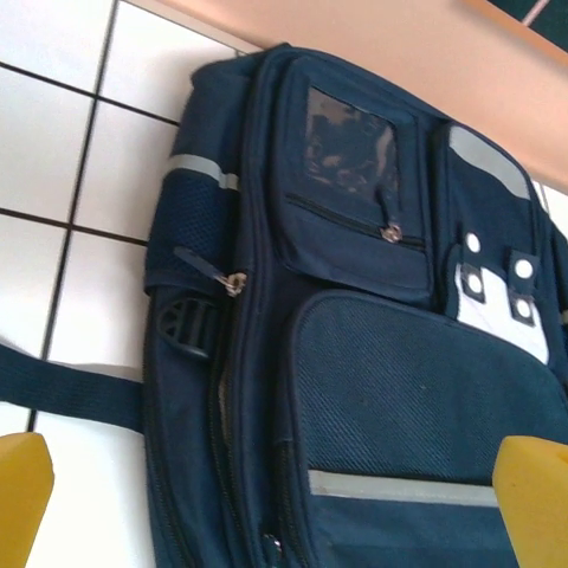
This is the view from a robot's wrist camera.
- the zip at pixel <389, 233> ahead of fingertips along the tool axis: 22.0 centimetres.
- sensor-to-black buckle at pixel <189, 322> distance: 24.6 centimetres.
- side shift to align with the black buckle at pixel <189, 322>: Left: 4.3 centimetres.
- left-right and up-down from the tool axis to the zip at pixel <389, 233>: Right: 7.7 centimetres, down: 3.2 centimetres.
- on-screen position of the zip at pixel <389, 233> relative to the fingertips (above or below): Above.
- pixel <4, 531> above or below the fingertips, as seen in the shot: Below.
